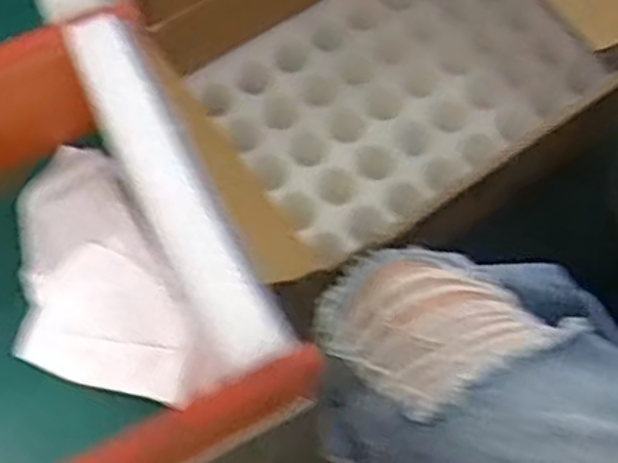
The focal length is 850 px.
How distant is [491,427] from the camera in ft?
1.573

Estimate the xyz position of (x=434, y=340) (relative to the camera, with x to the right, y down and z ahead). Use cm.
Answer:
(7.1, 6.1, 49.4)

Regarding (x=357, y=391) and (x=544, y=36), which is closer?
(x=357, y=391)

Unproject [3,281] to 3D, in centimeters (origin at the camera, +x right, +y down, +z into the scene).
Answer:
(-16.3, 2.6, 45.4)

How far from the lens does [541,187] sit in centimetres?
102.5

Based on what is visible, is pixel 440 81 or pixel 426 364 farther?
pixel 440 81

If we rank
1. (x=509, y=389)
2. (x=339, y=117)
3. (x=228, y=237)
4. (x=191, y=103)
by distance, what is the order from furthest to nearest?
(x=339, y=117) → (x=191, y=103) → (x=509, y=389) → (x=228, y=237)

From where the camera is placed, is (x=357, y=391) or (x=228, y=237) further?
(x=357, y=391)

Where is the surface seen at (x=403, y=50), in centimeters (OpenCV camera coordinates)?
(10.5, -20.3, 94.3)

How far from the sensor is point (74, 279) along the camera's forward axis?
0.424m

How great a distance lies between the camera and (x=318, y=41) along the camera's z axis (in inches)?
37.12

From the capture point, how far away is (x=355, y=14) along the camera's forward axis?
3.142 feet

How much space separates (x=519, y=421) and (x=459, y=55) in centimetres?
54.8

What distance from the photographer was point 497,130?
91.3 cm

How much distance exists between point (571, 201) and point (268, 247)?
44.0 centimetres

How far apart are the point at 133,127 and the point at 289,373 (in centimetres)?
11.8

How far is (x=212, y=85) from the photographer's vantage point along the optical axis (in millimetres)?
889

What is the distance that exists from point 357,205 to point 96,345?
1.579 ft

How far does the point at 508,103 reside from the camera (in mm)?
924

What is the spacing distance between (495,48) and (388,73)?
12.3 cm

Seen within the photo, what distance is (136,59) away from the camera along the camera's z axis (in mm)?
363

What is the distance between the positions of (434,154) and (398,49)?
132mm

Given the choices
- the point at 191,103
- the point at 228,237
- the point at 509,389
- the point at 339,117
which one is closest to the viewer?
the point at 228,237
